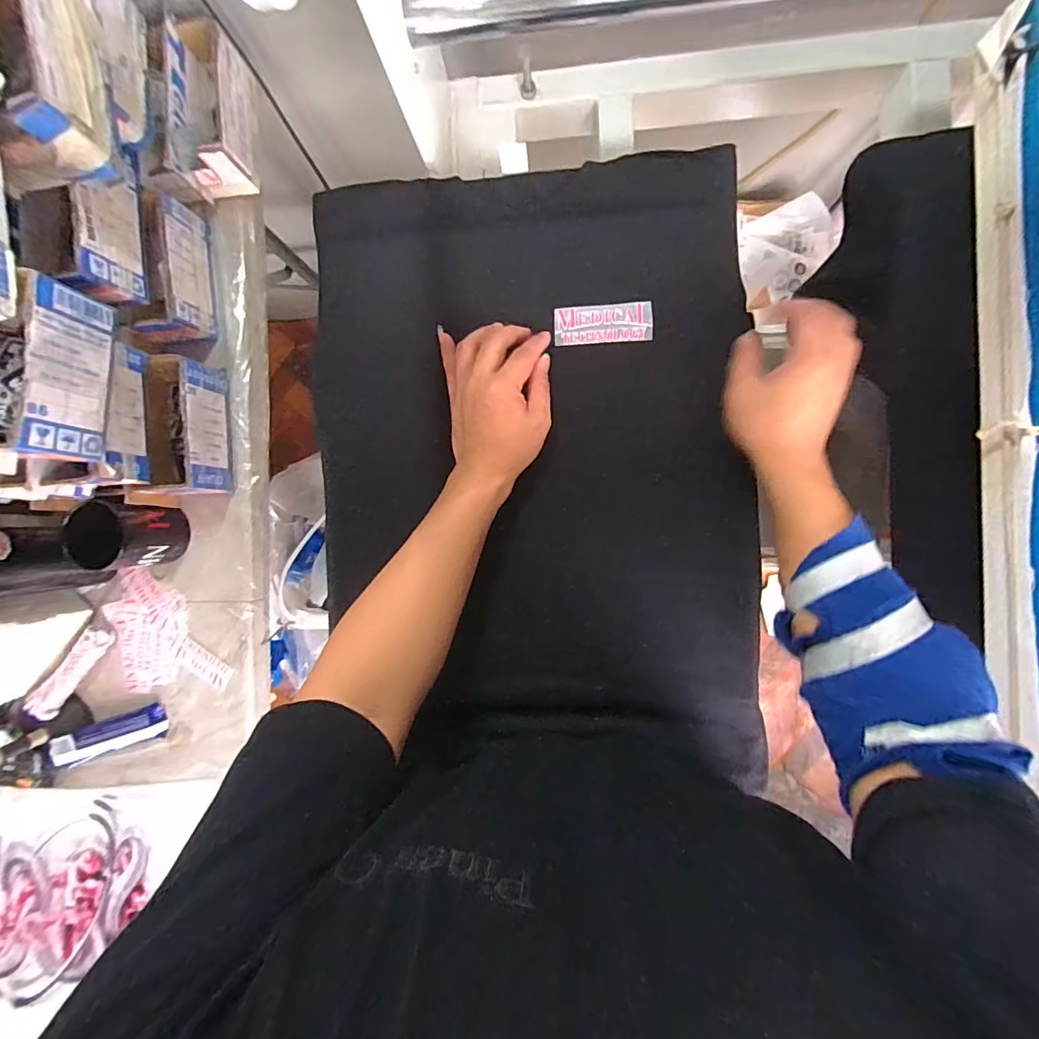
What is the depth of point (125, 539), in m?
0.56
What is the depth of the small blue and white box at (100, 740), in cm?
64.4
